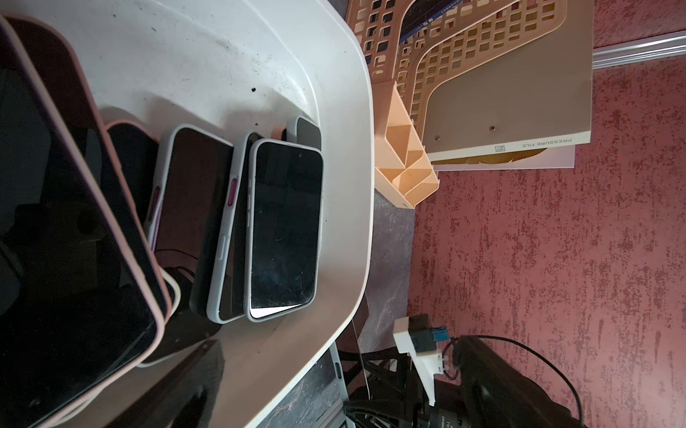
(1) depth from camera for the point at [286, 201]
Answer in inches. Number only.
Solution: 8.7
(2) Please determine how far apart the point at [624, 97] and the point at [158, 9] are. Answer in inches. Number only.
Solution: 35.8
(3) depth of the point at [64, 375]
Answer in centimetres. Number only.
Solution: 9.9
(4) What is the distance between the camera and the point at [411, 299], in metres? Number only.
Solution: 0.805
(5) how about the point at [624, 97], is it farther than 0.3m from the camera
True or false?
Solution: true
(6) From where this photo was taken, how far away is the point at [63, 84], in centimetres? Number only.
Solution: 11.0
